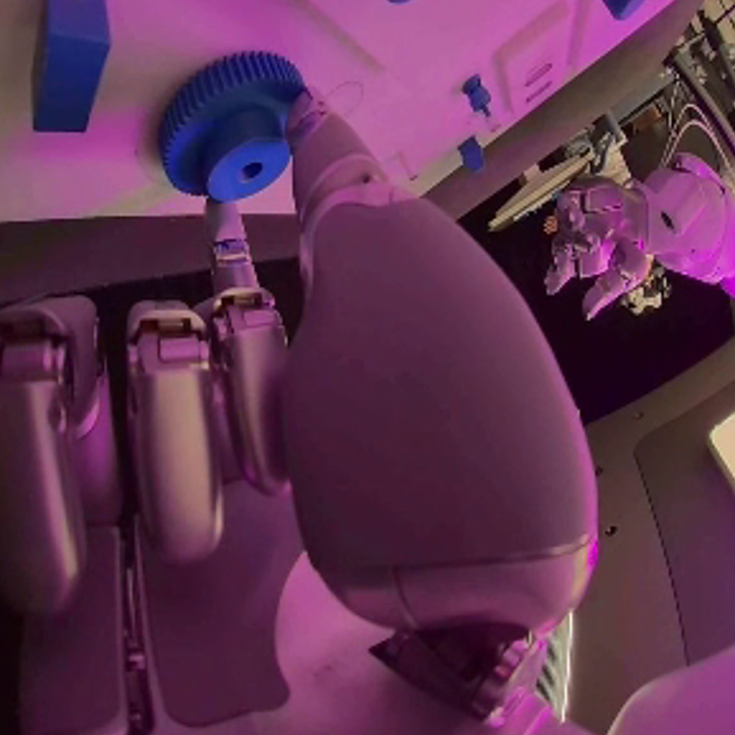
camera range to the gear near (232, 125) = 9.3 cm.
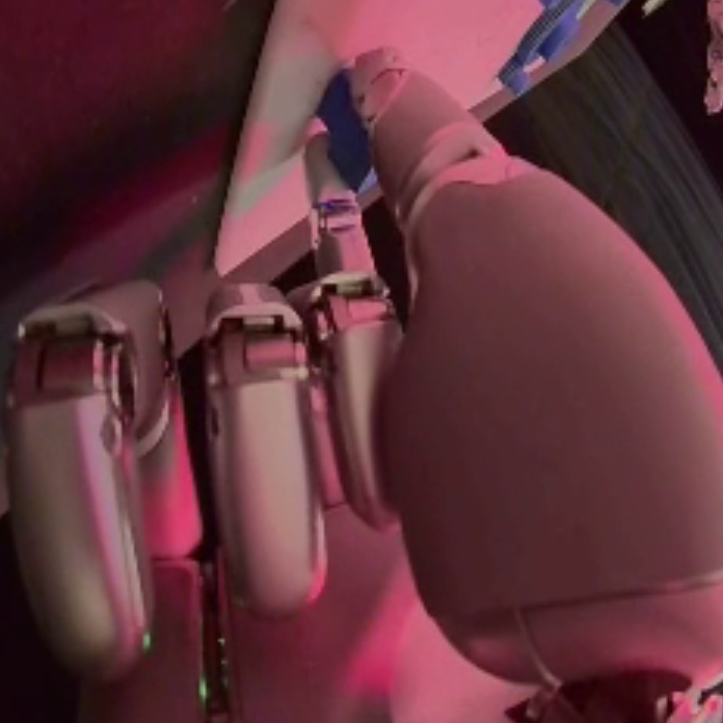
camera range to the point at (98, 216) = 9.1 cm.
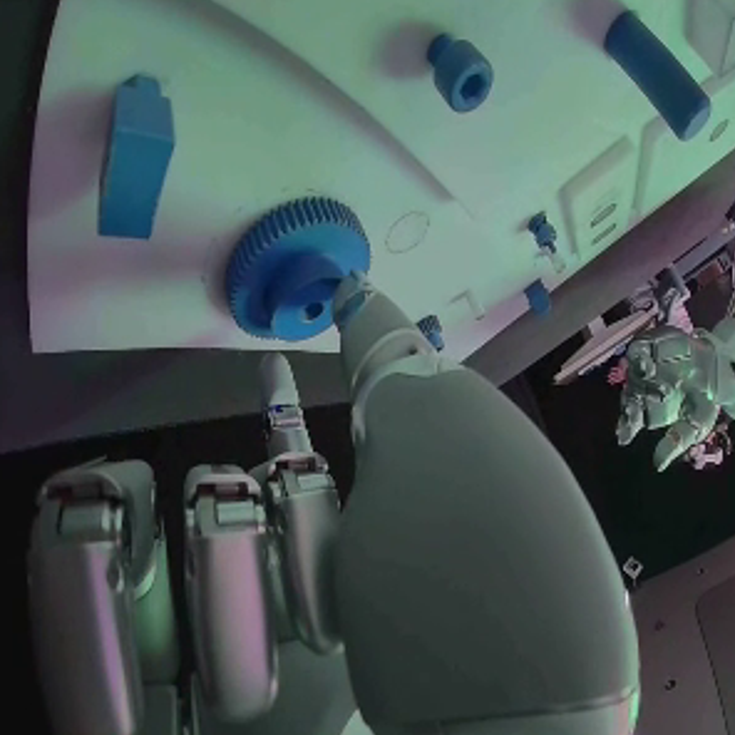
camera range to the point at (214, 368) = 17.2 cm.
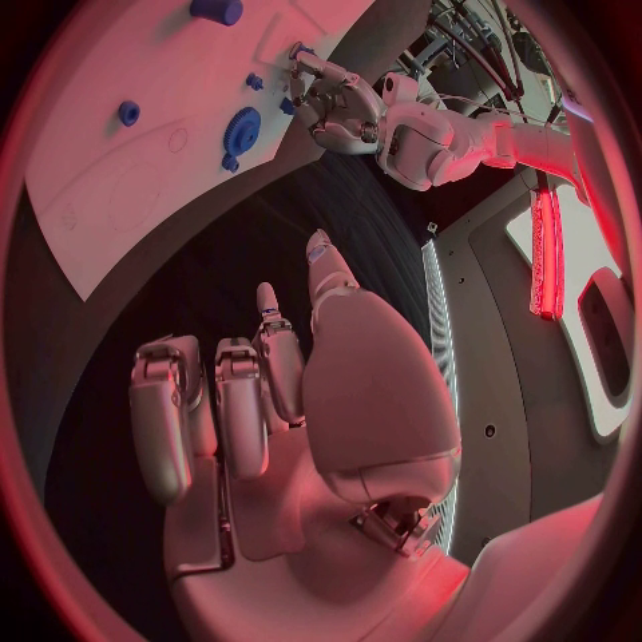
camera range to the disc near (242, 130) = 17.1 cm.
